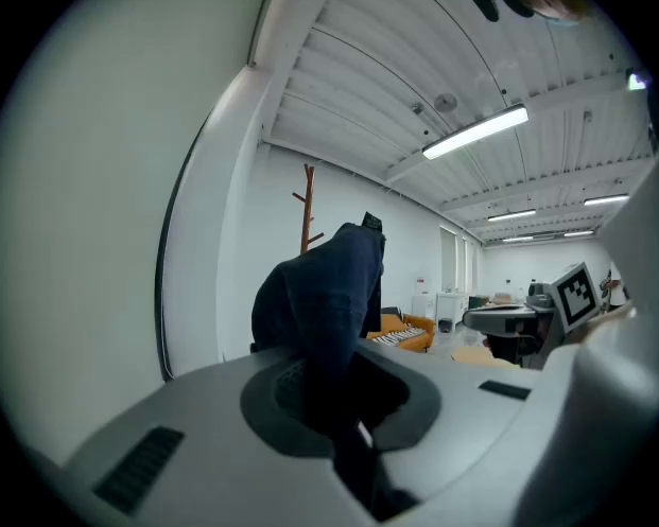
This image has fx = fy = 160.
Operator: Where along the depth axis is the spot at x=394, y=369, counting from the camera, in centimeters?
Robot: 6.8 centimeters
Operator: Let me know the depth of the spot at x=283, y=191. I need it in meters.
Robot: 1.732 meters
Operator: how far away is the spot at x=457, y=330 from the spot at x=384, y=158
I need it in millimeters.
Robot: 3466 millimeters
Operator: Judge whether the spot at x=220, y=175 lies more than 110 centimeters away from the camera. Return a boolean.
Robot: False
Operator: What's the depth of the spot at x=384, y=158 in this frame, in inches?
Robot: 75.6 inches
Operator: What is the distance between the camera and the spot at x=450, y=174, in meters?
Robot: 1.944 meters
